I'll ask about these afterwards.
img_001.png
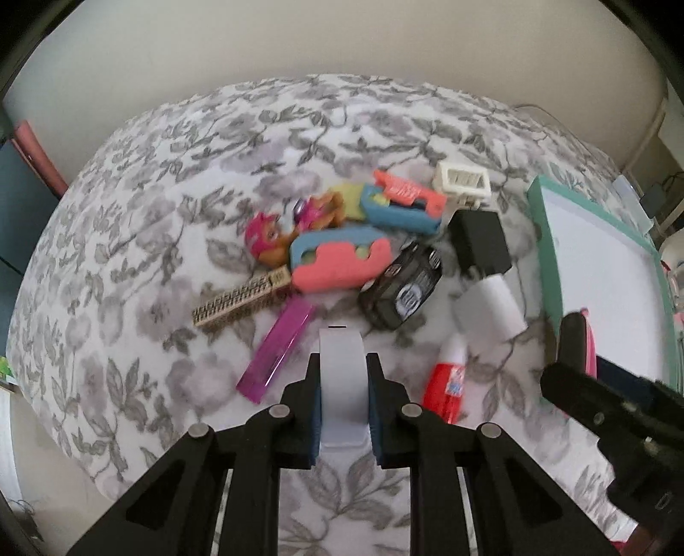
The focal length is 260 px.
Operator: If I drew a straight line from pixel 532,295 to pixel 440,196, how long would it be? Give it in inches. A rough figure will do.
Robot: approx. 5 inches
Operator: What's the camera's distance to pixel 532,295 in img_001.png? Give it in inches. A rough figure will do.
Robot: approx. 7 inches
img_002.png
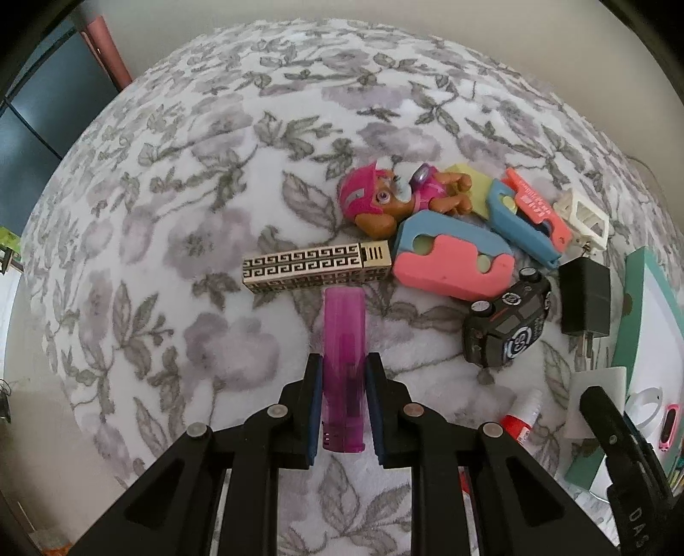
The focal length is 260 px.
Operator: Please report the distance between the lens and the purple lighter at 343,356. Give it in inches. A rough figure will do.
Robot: approx. 5 inches
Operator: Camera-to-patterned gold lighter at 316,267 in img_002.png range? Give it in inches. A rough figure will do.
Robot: approx. 5 inches
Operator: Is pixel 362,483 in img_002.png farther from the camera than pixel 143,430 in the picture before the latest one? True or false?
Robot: false
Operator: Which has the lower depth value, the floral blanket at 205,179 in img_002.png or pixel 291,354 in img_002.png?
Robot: pixel 291,354 in img_002.png
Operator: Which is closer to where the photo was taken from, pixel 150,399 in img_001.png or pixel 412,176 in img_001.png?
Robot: pixel 150,399 in img_001.png
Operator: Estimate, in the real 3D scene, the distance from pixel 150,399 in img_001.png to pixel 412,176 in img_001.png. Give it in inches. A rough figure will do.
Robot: approx. 13 inches
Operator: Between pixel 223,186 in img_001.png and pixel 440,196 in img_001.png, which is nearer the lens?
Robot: pixel 440,196 in img_001.png
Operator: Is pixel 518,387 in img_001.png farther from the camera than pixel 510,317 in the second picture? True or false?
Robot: true
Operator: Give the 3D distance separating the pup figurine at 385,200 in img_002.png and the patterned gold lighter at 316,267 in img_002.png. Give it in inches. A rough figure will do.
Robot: approx. 2 inches
